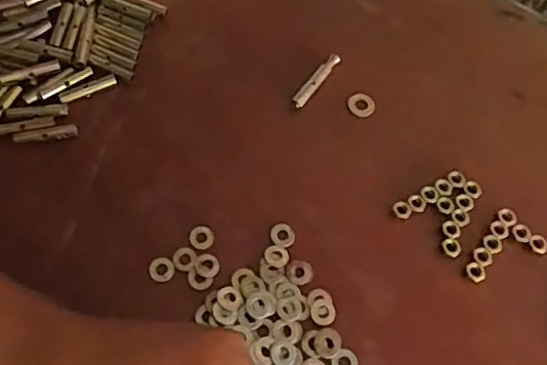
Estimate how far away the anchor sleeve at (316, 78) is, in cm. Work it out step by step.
Edge pixels: (337, 54), (294, 107)
Actual span ≈ 4.4 cm
Span in pixels = √((337 - 294)² + (107 - 54)²) = 68 px
Focal length ≈ 590 px
Distance from the camera = focal length × actual span / span in pixels = 590 × 4.4 / 68 = 38.2 cm
